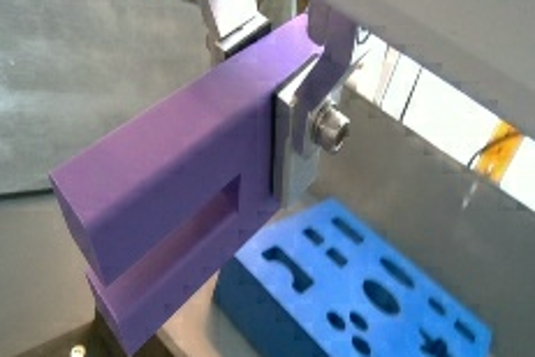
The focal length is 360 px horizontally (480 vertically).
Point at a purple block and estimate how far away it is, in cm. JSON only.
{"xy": [156, 205], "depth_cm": 10.4}
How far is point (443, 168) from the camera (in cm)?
51.8
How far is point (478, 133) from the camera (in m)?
0.539
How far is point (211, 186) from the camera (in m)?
0.120
